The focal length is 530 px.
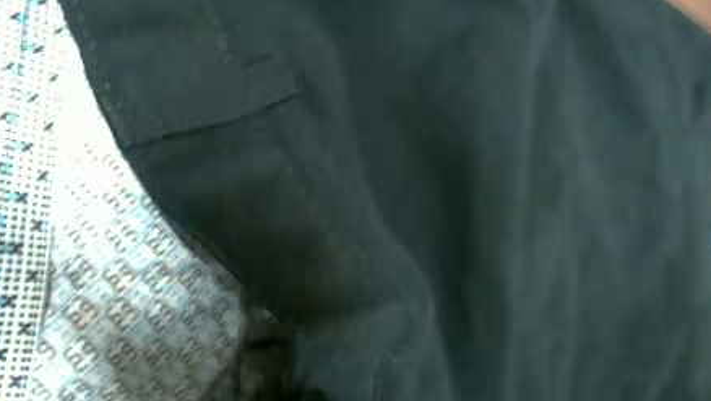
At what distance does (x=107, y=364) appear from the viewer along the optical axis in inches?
4.28

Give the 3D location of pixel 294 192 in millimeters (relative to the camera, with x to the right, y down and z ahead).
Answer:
(-17, -2, 142)

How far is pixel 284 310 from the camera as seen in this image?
5.55 inches

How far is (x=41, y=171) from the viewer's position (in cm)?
10.3

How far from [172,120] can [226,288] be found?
4.3cm

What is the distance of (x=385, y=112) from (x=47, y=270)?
11.6 centimetres

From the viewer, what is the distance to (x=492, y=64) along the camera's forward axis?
0.212 metres

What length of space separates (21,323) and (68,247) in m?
0.018

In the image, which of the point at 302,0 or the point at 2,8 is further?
the point at 302,0

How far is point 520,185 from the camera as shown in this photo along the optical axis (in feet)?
0.712

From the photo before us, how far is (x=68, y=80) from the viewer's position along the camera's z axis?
0.109 m

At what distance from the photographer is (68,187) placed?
0.107 m

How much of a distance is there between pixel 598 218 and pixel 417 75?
0.135 metres

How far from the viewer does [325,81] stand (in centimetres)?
16.0

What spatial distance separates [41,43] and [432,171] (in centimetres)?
12.8

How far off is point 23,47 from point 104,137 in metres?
0.024

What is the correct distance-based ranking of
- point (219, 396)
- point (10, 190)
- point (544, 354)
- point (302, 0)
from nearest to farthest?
point (10, 190)
point (219, 396)
point (302, 0)
point (544, 354)

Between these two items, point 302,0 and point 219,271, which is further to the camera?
point 302,0

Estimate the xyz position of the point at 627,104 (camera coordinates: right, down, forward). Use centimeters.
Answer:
(14.2, -5.0, 29.8)

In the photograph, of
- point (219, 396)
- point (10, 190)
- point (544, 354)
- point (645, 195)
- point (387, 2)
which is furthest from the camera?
point (645, 195)

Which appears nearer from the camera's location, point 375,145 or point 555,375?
point 375,145

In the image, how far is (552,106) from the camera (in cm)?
24.4

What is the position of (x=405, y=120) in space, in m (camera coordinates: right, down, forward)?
(0.016, -0.027, 0.185)
